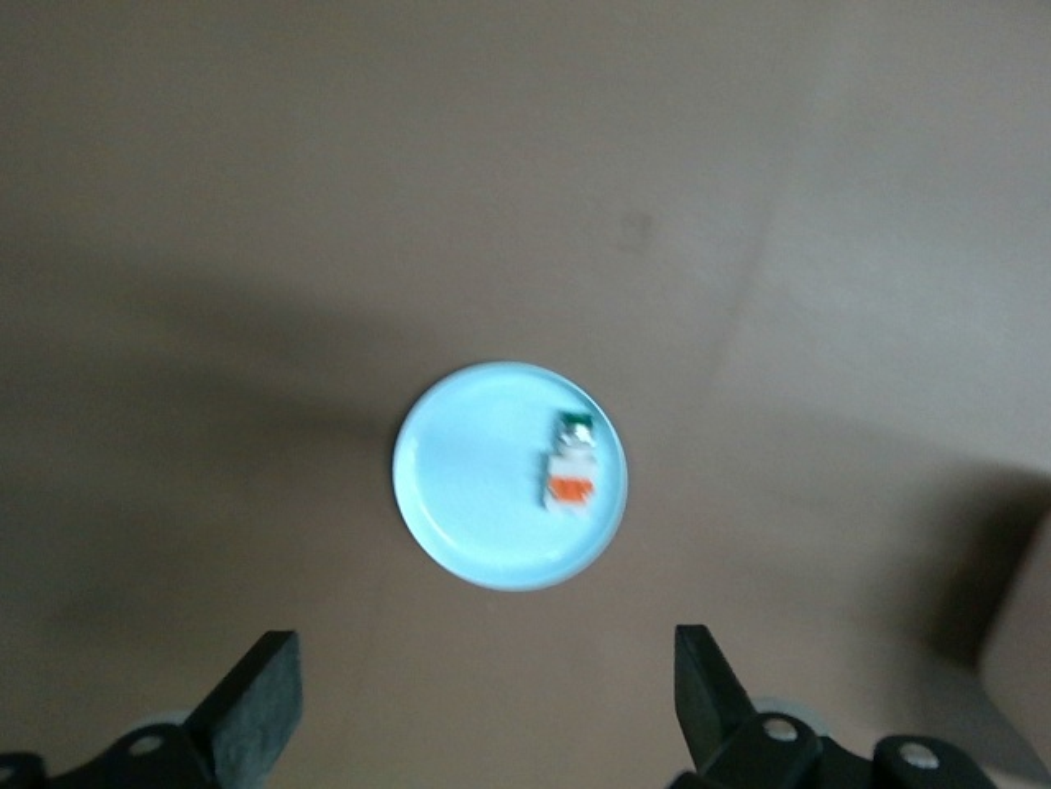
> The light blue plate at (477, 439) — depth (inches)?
Approx. 20.2 in
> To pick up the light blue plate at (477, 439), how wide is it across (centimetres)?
Approx. 18.8 cm
